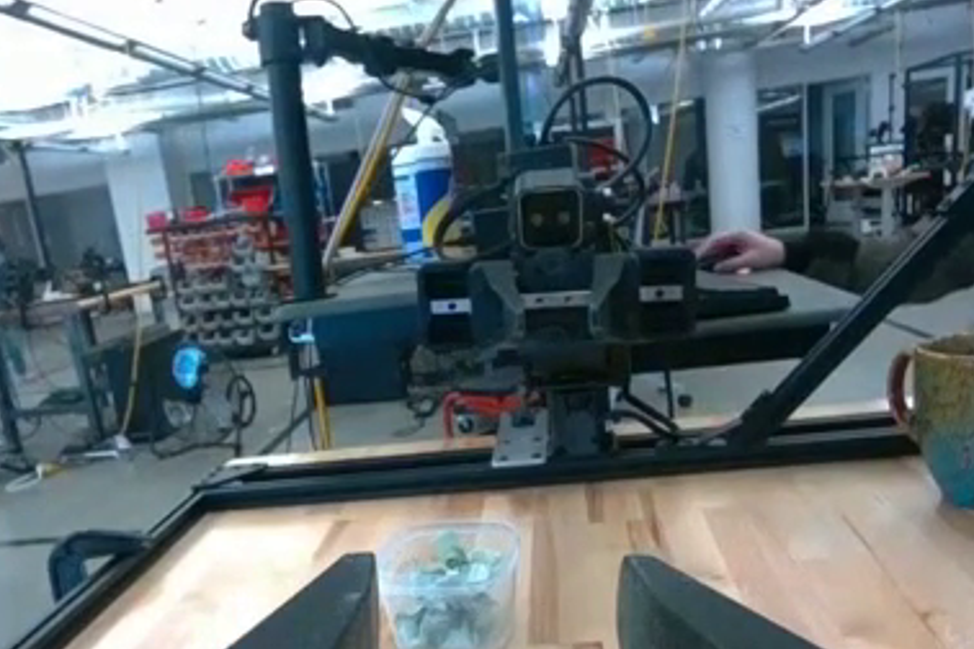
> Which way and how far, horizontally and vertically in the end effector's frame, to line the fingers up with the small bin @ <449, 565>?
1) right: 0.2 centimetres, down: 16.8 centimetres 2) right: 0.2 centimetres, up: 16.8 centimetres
1
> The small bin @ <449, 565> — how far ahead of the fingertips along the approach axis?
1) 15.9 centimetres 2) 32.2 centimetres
2
